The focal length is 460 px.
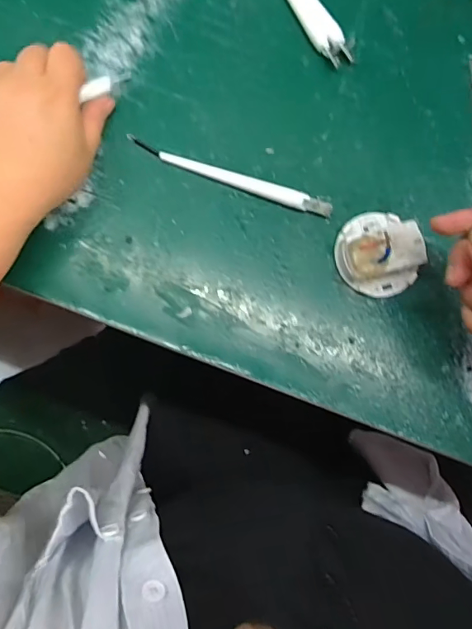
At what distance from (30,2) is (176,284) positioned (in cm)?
24.1

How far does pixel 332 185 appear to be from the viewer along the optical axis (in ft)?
1.157

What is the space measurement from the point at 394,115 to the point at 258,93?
109 millimetres

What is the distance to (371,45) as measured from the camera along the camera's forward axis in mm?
371

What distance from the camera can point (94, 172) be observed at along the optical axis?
33.5 cm

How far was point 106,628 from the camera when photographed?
223mm

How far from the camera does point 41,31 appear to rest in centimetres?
34.6

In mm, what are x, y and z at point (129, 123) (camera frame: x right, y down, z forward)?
(-79, -141, 340)

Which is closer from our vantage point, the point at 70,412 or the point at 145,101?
the point at 145,101

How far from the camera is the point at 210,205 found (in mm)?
341

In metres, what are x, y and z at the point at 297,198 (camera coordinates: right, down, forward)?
(0.045, -0.085, 0.339)

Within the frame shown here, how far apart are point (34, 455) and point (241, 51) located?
0.960m

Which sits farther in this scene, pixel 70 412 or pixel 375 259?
pixel 70 412

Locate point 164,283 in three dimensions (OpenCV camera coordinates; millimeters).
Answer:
(-51, -22, 331)

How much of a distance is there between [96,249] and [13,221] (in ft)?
0.201

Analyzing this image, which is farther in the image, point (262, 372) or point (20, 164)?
point (262, 372)

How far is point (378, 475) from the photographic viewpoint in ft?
1.802

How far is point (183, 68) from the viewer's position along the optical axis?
0.352m

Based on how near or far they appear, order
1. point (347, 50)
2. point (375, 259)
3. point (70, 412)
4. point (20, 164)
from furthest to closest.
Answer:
point (70, 412)
point (347, 50)
point (375, 259)
point (20, 164)

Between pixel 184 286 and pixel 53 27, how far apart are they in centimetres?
22.0

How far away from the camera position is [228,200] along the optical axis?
1.125 feet

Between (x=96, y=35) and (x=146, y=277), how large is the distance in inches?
7.46

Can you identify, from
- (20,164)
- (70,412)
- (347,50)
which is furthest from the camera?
(70,412)
